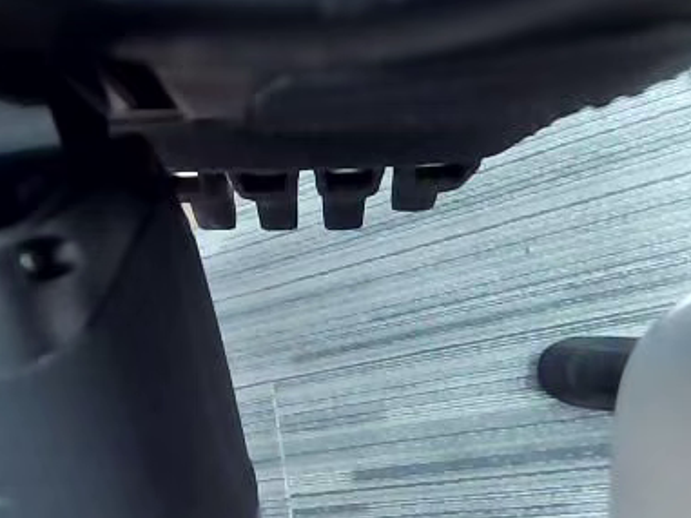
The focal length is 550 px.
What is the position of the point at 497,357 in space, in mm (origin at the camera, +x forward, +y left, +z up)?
(568, -153, -101)

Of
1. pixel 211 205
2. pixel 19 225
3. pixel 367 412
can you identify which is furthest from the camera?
pixel 367 412

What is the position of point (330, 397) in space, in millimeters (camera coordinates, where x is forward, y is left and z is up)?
(617, 17, -160)

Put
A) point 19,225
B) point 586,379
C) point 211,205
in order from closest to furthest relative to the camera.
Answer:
point 19,225 → point 211,205 → point 586,379

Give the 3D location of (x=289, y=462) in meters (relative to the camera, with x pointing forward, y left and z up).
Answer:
(0.618, 0.066, -0.239)

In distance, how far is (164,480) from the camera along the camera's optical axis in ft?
0.19

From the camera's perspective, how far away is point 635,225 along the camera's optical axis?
556 millimetres

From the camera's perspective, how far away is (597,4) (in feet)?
0.17

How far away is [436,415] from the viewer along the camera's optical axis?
0.58 m

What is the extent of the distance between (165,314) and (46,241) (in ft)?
0.05

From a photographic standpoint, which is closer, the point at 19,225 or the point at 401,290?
the point at 19,225

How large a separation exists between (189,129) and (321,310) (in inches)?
23.00

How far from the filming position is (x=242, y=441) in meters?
0.08

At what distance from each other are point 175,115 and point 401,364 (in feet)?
1.84

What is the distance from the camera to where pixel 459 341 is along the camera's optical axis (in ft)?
1.92

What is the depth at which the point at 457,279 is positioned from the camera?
1.965 feet

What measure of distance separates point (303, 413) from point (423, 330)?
17.0 cm

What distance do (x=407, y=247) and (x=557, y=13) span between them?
576mm

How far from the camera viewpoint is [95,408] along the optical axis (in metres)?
0.05

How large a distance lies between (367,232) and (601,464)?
33.0 centimetres

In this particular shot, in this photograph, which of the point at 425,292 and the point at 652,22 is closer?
the point at 652,22

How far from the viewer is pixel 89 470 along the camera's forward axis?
0.05 m

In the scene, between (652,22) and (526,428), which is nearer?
(652,22)
